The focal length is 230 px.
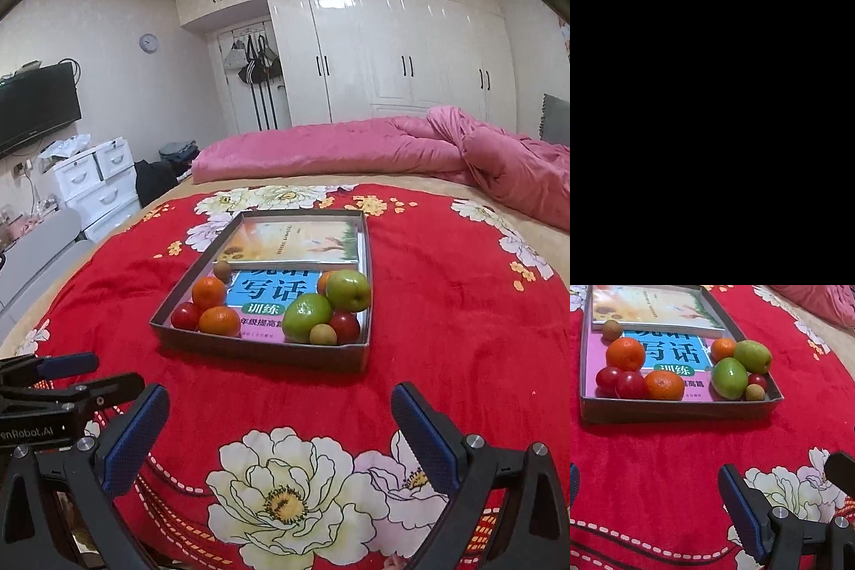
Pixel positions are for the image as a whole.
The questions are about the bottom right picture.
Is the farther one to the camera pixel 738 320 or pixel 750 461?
pixel 738 320

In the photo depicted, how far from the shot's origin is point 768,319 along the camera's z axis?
0.449 metres

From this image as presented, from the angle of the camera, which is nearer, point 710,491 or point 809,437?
point 710,491

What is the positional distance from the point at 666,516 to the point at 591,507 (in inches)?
2.37

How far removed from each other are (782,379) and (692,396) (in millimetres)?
170

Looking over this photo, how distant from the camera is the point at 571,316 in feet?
0.788

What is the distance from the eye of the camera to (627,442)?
0.625 feet

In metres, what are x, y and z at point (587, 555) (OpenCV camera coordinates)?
(-0.084, 0.099, 0.131)

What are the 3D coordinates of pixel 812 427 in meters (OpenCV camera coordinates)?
(0.146, 0.003, 0.306)

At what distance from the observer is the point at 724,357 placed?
28.9 centimetres

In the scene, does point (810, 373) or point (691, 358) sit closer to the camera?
point (691, 358)

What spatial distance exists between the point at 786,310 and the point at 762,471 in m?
0.473

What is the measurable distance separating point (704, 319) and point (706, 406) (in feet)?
0.656

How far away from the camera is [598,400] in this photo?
0.162 metres

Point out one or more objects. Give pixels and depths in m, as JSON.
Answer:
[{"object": "little tan fruit", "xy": [755, 392], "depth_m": 0.247}, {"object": "small brown fruit", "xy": [611, 330], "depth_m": 0.232}, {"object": "shallow grey tray", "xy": [677, 408], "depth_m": 0.202}]

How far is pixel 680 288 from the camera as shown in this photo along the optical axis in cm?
38.1

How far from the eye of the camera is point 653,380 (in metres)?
0.194

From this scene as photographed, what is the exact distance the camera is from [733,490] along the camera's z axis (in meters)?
0.102
